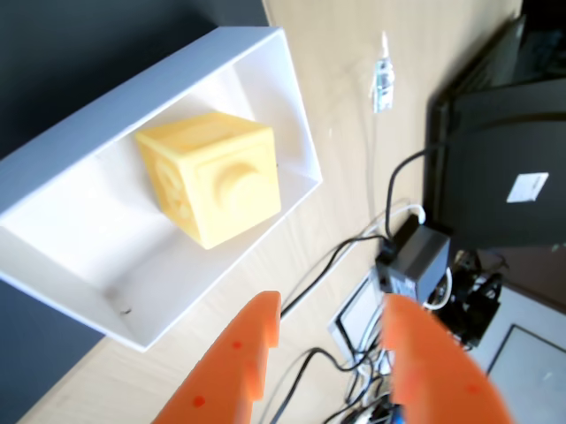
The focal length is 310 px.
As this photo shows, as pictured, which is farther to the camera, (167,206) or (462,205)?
(462,205)

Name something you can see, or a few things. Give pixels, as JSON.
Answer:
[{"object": "black adapter", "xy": [413, 262]}, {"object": "box", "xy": [295, 115]}]

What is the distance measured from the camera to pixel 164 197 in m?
0.192

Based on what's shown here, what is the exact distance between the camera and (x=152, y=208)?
211 mm

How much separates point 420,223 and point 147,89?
0.513m

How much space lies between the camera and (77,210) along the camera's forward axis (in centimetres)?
18.1

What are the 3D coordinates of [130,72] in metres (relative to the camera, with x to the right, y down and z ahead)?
(-0.085, -0.081, 0.174)

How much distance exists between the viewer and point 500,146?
1.449 ft

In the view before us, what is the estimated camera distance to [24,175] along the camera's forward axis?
0.127 m

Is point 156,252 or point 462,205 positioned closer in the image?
point 156,252

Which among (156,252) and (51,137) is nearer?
(51,137)

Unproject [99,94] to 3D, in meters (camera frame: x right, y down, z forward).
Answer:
(-0.099, -0.067, 0.168)

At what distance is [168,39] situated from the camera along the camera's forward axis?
18.1 centimetres

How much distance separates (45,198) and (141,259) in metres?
0.070

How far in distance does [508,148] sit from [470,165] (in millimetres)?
52

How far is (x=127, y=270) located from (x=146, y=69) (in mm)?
131

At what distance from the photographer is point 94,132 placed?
0.443ft

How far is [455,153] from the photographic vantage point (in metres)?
0.466
